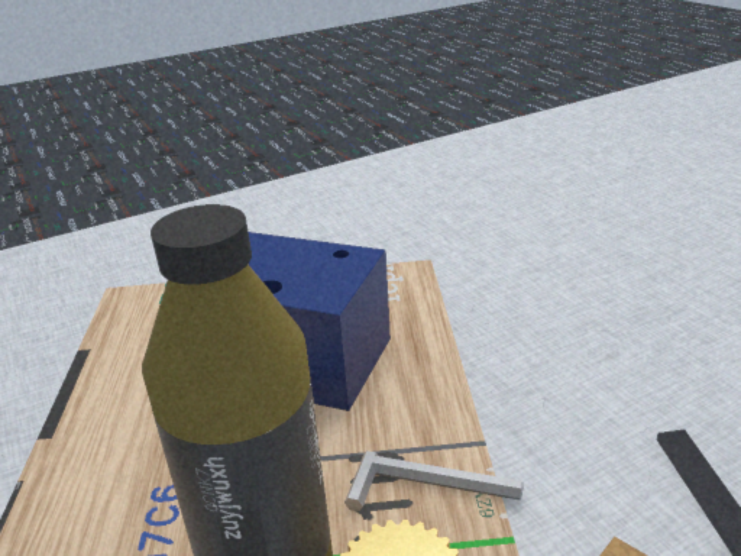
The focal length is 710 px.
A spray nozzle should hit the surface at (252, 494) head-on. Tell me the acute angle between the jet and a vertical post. 90°
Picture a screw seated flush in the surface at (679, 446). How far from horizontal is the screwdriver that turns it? 89°
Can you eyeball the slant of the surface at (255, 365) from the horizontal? 65°
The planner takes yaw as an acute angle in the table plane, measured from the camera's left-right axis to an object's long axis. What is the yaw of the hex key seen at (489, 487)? 16°
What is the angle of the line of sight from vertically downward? 59°
